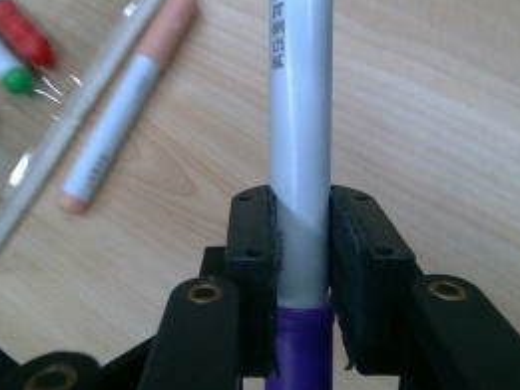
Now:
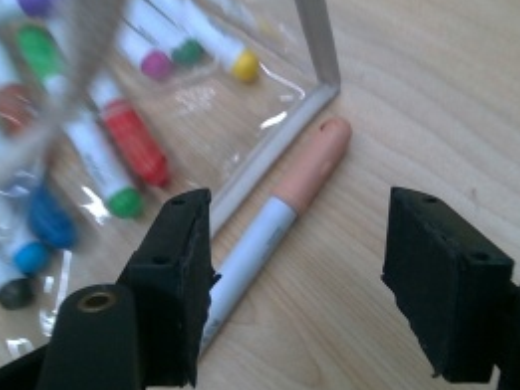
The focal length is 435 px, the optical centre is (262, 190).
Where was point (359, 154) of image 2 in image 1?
[209, 17]
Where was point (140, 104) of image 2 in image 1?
[19, 1]
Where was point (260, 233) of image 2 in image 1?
[129, 83]
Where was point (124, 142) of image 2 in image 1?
[7, 30]
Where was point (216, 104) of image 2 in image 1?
out of view
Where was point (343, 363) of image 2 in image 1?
[209, 173]
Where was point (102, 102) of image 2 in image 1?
out of view
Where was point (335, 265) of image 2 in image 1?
[197, 104]
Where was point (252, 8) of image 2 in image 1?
out of view
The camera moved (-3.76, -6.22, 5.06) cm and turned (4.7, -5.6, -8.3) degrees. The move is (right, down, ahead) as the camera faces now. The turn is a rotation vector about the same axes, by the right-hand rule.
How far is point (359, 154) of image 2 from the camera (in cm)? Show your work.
Match in image 1: (209, 17)
Lens distortion: small
With the camera's turn undone = (209, 17) rotated by (-4.7, 5.6, 8.3) degrees = (275, 55)
Shift in y = 55 − 154 = -99 px
Pixels from centre = 55 − 190 = -135 px
Depth = (focal length × move down − pixels from centre × move ahead) ÷ shift = (435 × (-6.22) − (-135) × 5.06) ÷ (-99) = (-2705.7 − (-683.1)) ÷ (-99) = -2022.6 ÷ (-99) = 20.4 cm
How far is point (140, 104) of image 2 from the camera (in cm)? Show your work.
Match in image 1: (19, 1)
Lens distortion: small
With the camera's turn undone = (19, 1) rotated by (-4.7, 5.6, 8.3) degrees = (103, 22)
Shift in y = 22 − 104 = -82 px
Pixels from centre = 22 − 190 = -168 px
Depth = (focal length × move down − pixels from centre × move ahead) ÷ shift = (435 × (-6.22) − (-168) × 5.06) ÷ (-82) = (-2705.7 − (-850.08)) ÷ (-82) = -1855.62 ÷ (-82) = 22.6 cm
